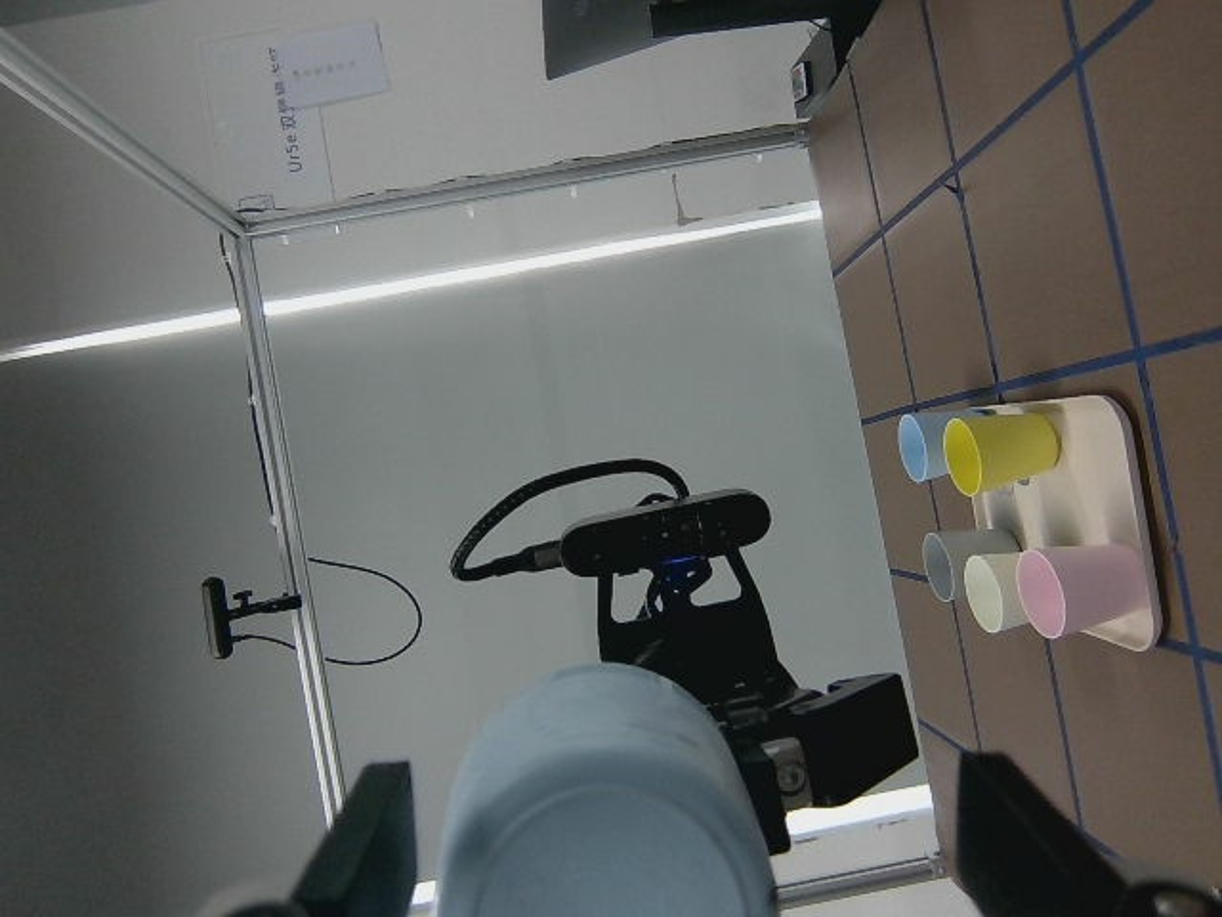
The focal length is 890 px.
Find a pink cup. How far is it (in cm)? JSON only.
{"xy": [1072, 587], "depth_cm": 71.8}
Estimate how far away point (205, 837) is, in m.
2.310
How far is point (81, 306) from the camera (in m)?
2.309
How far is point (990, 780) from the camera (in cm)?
13.3
